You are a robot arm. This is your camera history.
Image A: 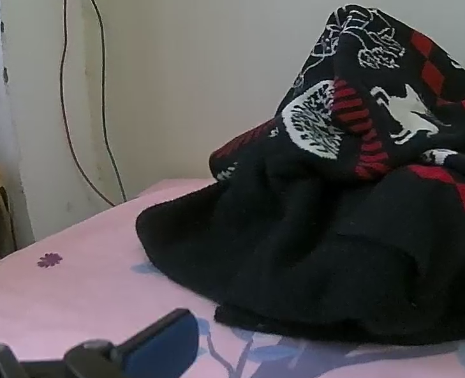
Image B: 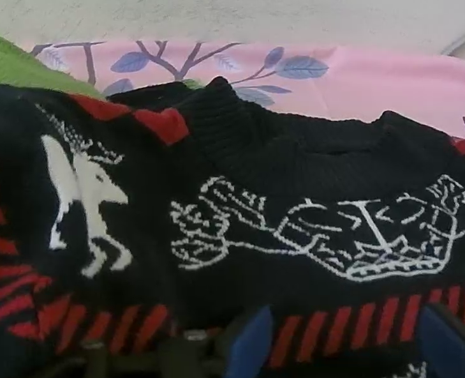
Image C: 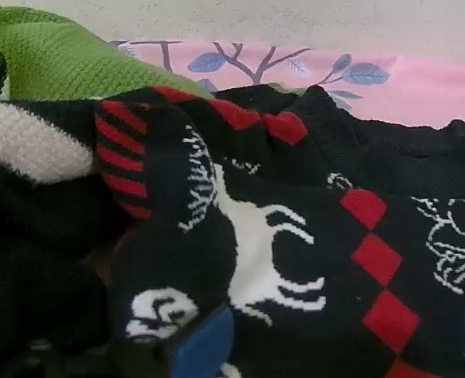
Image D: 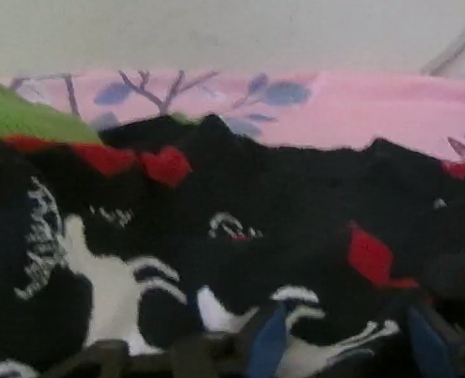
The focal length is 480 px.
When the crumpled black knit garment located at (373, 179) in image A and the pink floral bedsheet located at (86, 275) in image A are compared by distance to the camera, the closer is the crumpled black knit garment.
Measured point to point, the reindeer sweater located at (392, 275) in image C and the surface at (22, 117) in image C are 154 millimeters apart.
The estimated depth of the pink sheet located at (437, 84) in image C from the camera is 391 millimeters.
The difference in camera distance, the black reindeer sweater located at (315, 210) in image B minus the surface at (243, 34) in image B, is -159 millimeters.
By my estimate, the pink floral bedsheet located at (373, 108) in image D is 373 millimeters from the camera.
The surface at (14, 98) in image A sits 601 millimeters from the camera.
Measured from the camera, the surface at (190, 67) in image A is 553 millimeters away.
